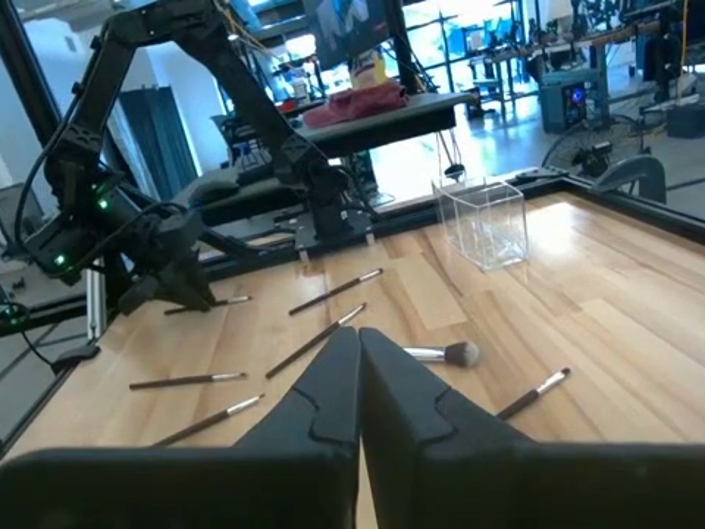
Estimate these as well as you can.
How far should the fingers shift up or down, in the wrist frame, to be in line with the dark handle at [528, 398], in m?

down 0.156 metres

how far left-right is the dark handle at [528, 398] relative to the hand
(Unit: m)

right 0.146 metres

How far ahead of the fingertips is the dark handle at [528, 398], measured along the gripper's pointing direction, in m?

0.197 metres

